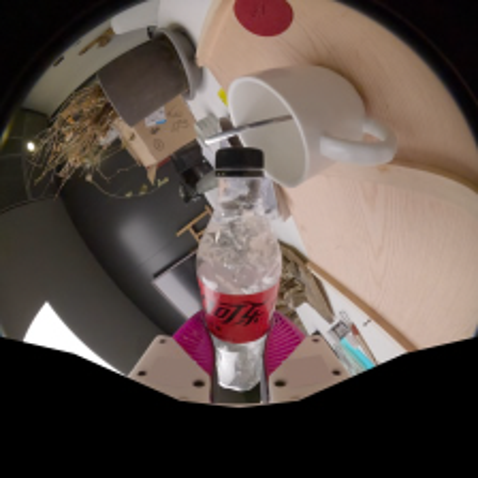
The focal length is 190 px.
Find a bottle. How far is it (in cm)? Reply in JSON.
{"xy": [240, 257], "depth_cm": 9.3}
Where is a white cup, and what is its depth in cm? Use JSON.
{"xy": [329, 122], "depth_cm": 7.9}
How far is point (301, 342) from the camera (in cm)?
9.3
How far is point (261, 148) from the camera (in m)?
0.15
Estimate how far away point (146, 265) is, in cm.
241.5
